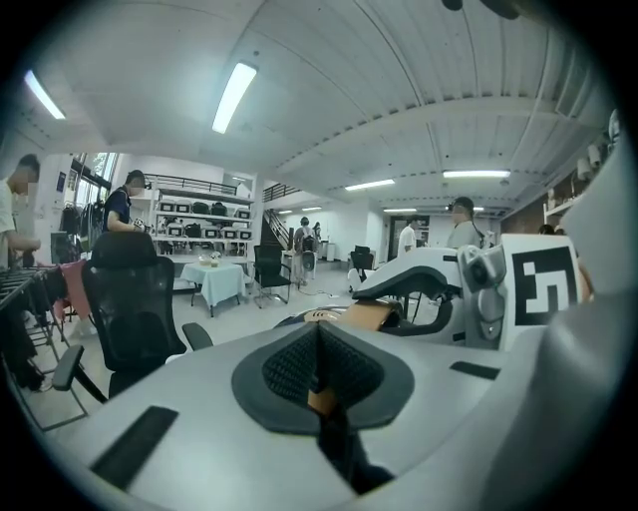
What's the camera depth reading for point column 438, row 169 in feet? A rough figure will do. Leave out the unit.
Answer:
8
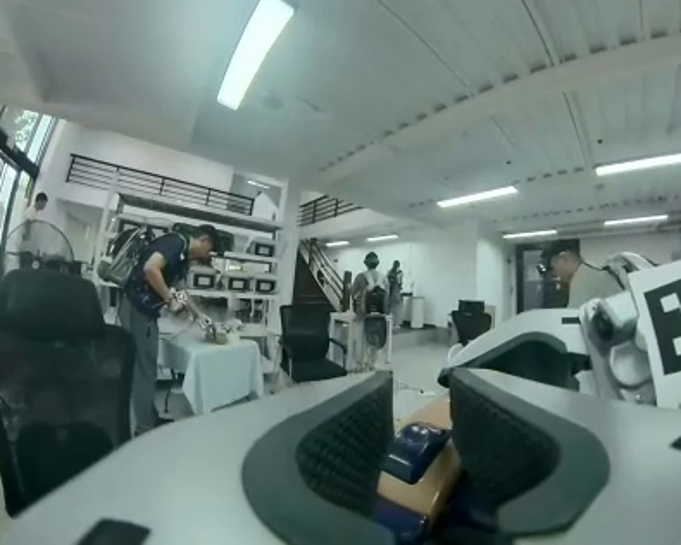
What's the camera depth reading for point column 318, row 219 in feet? A rough figure will do. Leave out the unit.
Answer:
21
